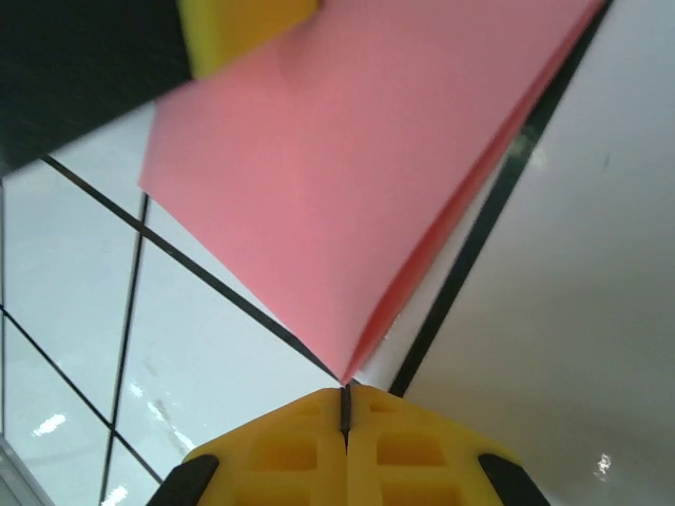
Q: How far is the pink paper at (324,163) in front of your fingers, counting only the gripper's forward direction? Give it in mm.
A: 30mm or so.
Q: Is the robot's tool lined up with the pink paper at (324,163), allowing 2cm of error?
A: no
